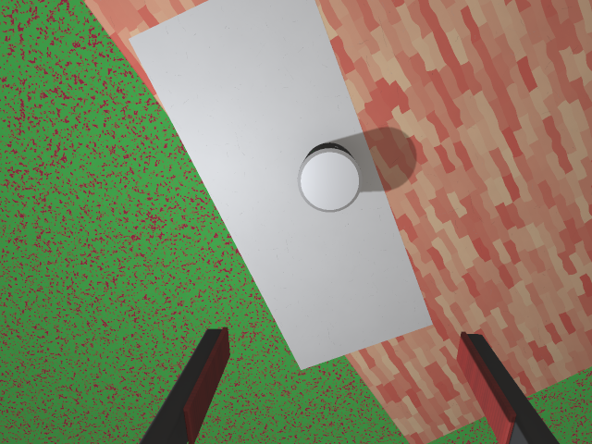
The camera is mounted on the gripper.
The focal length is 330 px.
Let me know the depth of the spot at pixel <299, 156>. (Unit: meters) 0.480 m
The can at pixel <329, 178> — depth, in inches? 14.7 in
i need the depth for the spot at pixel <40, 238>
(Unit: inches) 54.2 in
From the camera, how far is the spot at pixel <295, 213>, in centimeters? 50.4 cm
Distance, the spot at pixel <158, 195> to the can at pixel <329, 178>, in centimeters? 105.8 cm
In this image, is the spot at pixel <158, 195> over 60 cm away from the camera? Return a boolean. true
